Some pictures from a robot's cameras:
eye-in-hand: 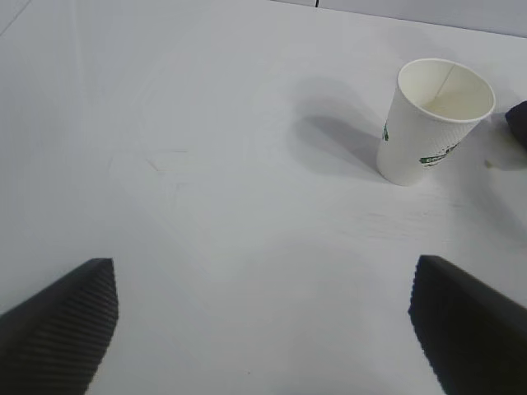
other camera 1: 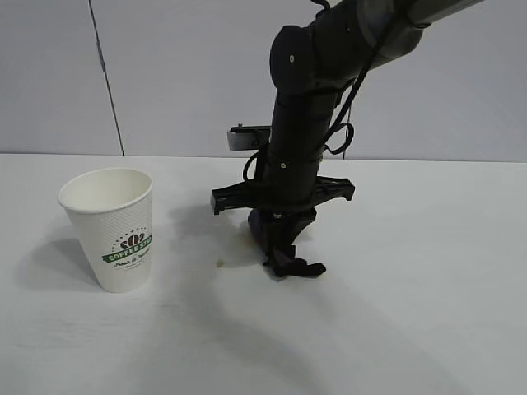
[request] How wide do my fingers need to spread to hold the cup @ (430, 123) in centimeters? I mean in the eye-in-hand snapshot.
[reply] 8.6
